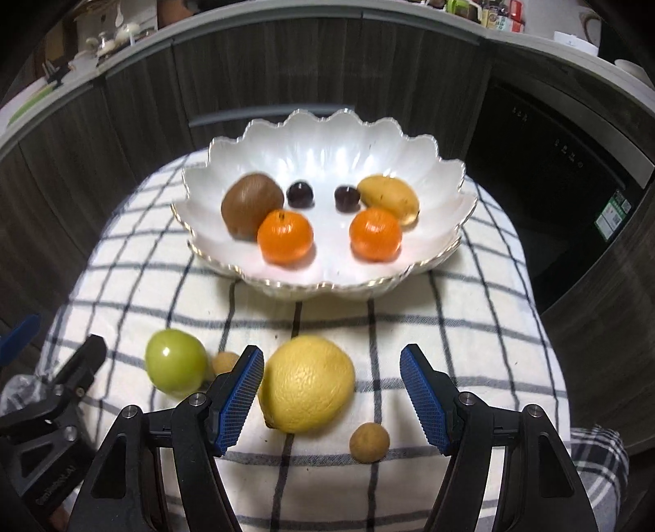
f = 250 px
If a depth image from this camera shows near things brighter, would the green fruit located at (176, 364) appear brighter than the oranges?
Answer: Yes.
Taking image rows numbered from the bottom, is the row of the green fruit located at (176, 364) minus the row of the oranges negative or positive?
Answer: Negative.
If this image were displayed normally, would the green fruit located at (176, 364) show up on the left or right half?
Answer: Left.
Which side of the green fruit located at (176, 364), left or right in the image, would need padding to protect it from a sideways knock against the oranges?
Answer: Right.
